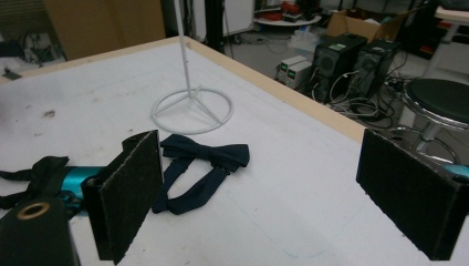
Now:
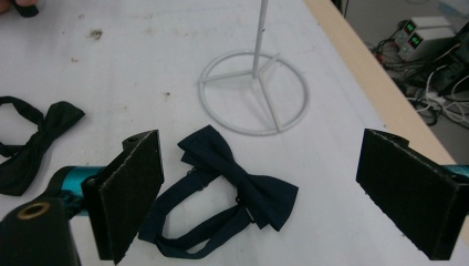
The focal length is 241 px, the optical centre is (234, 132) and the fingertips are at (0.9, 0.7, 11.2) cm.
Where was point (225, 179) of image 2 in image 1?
[199, 159]
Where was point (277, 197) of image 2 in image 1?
[237, 153]
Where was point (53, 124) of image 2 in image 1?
[44, 172]
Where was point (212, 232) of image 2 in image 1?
[204, 186]
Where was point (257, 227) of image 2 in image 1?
[232, 176]
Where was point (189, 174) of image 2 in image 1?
[172, 163]
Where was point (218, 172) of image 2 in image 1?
[193, 154]
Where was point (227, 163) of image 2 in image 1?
[197, 146]
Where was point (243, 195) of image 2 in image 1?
[215, 160]
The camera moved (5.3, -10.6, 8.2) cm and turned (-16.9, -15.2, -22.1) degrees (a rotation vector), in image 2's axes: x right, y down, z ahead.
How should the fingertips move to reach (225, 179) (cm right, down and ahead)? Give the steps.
Match in image 1: (199, 159)
Lens distortion: small
Corrected for the turn = (199, 159) rotated by (16.9, 15.2, 22.1) degrees = (268, 86)
Parallax in y = 86 - 179 = -93 px
Pixels from centre = 86 - 132 = -46 px
Depth = (focal length * move down - pixels from centre * move ahead) / parallax = (241 * (-10.6) - (-46) * 8.2) / (-93) = (-2554.6 - (-377.2)) / (-93) = -2177.4 / (-93) = 23.4 cm
Right of the camera = (x - centre x) * depth / focal length = (225 - 234) * 23.4 / 241 = -0.9 cm
Down from the camera = (y - centre y) * depth / focal length = (179 - 132) * 23.4 / 241 = 4.6 cm
Offset = (right, down, depth) - fingertips = (-0.9, 4.6, 23.4) - (0.9, 0.7, 11.2) = (-1.8, 3.9, 12.2) cm
Between the fingers? no
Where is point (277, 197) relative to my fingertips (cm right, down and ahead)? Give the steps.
Match in image 1: (237, 153)
Lens distortion: small
Corrected for the turn = (237, 153) rotated by (16.9, 15.2, 22.1) degrees = (308, 94)
Parallax in y = 94 - 197 = -103 px
Pixels from centre = 94 - 132 = -38 px
Depth = (focal length * move down - pixels from centre * move ahead) / parallax = (241 * (-10.6) - (-38) * 8.2) / (-103) = (-2554.6 - (-311.6)) / (-103) = -2243 / (-103) = 21.8 cm
Right of the camera = (x - centre x) * depth / focal length = (277 - 234) * 21.8 / 241 = 3.9 cm
Down from the camera = (y - centre y) * depth / focal length = (197 - 132) * 21.8 / 241 = 5.9 cm
Offset = (right, down, depth) - fingertips = (3.9, 5.9, 21.8) - (0.9, 0.7, 11.2) = (3.0, 5.2, 10.6) cm
Between the fingers? no
